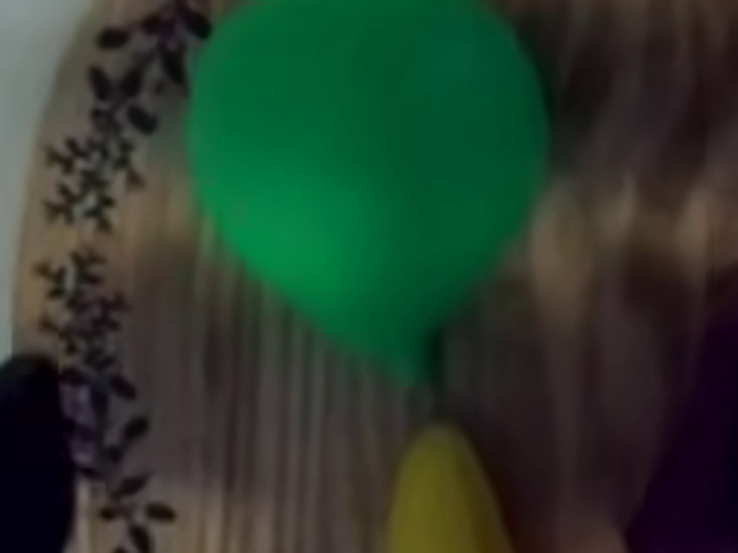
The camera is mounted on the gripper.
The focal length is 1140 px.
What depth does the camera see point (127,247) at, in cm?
That's 27.4 centimetres.

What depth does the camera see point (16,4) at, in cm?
That's 27.7 centimetres.

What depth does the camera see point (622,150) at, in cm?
That's 25.3 centimetres.

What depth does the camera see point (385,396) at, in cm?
That's 27.7 centimetres.

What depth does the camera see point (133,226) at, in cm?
That's 27.2 centimetres.

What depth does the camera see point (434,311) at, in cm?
That's 23.4 centimetres.

